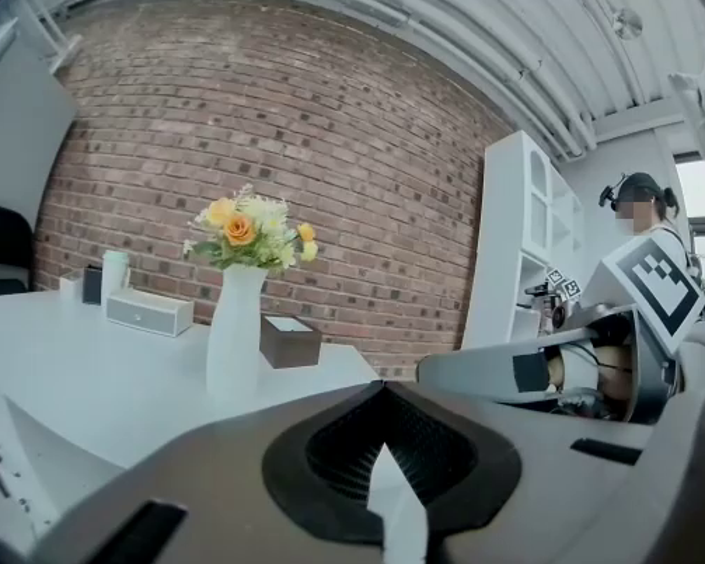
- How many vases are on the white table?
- One
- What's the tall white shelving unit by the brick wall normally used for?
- Storing or displaying things
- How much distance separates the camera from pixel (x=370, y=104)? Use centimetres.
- 87.0cm from the camera.
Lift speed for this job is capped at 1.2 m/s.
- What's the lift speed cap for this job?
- The lift speed is capped at 1.2 m/s.
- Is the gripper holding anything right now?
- No, nothing visible
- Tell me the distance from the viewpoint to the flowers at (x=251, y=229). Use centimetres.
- 27.3cm, roughly.
